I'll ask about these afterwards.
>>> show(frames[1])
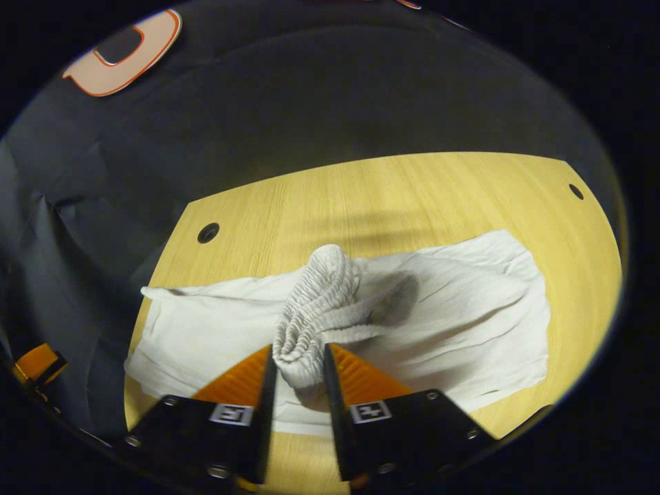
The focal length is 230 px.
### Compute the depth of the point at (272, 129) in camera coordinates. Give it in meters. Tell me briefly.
Maybe 0.336m.

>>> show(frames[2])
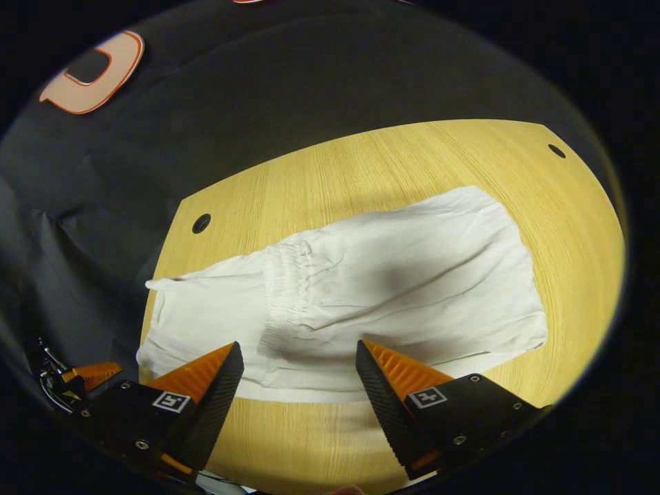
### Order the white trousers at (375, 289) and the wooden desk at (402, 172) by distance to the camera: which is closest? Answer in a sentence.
The white trousers are nearer.

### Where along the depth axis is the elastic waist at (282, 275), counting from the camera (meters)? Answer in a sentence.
It's roughly 0.230m from the lens.

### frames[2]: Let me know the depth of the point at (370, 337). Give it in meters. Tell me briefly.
0.175m.

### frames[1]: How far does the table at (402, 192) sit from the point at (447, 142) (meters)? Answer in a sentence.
My estimate is 0.212m.

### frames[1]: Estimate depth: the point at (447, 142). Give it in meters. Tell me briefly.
Roughly 0.371m from the viewpoint.

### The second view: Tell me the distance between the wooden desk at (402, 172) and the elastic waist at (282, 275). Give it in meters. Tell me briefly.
Straight line: 0.273m.

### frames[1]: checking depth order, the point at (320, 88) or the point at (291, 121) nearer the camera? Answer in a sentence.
Pretty sure it's the point at (320, 88).

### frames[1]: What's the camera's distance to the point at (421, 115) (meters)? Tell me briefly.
Somewhere near 0.317m.

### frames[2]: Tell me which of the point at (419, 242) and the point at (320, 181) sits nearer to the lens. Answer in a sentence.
That's the point at (419, 242).

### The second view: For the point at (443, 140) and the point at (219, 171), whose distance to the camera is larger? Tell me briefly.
The point at (219, 171), by depth.

